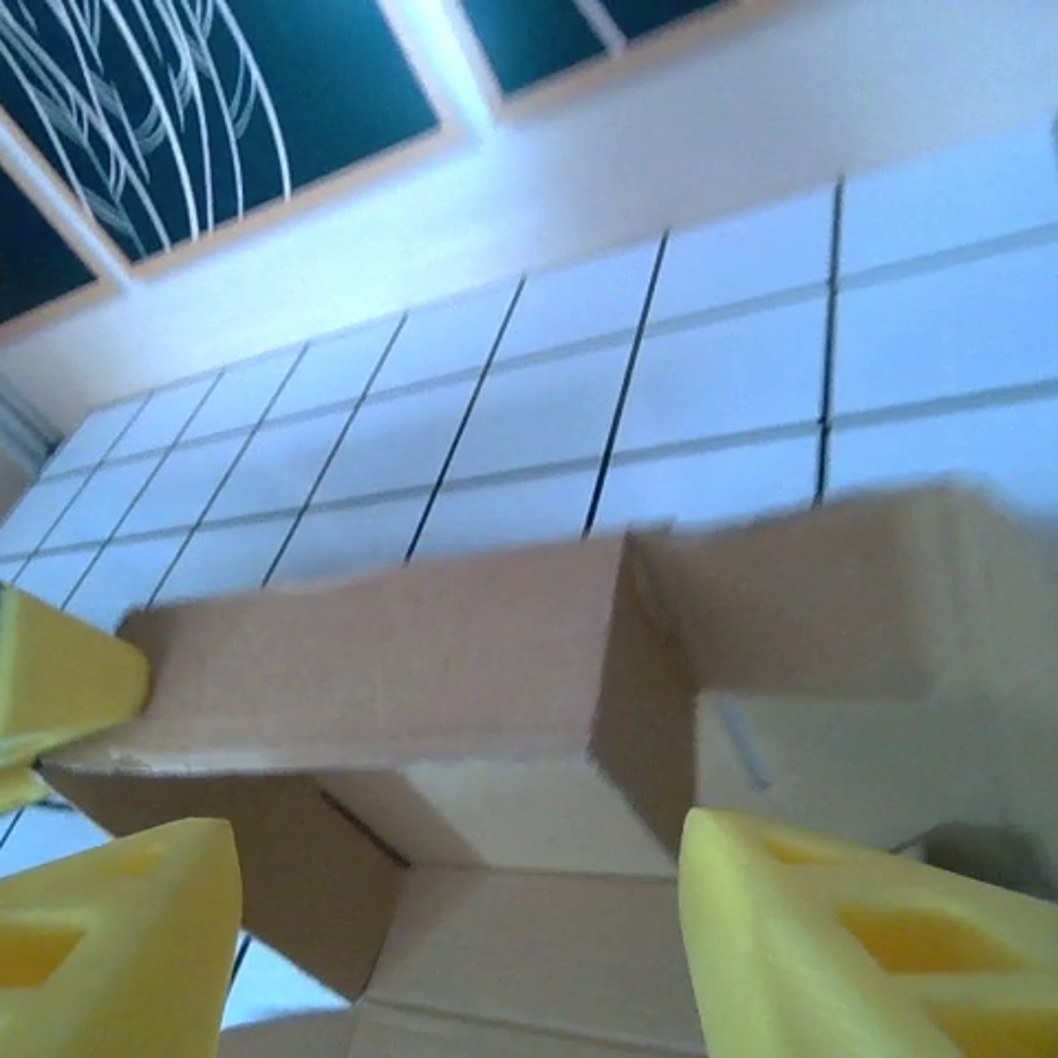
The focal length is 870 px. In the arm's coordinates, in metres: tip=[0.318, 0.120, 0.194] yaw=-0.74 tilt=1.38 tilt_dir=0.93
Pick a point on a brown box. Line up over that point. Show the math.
Brown box: pixel (459, 754)
Where the gripper would land: below the picture
Offset right in the picture ≈ -0.017 m
Offset up in the picture ≈ 0.042 m
Picture right, in the arm's axes = (cos(yaw), sin(yaw)) = (cos(-0.74), sin(-0.74)) = (0.738, -0.674)
Picture up, in the arm's axes = (-sin(yaw), cos(yaw)) = (0.674, 0.738)
Move = offset right × picture right + offset up × picture up = -0.017 × (0.738, -0.674) + 0.042 × (0.674, 0.738) = (0.016, 0.042) m
Target = tip + move = (0.318, 0.120) + (0.016, 0.042) = (0.334, 0.162) m
Length of the move = √(0.016² + 0.042²) = 0.045 m
Lined up to begin with (within 0.02 m)? 0.045 ≥ 0.02, so no
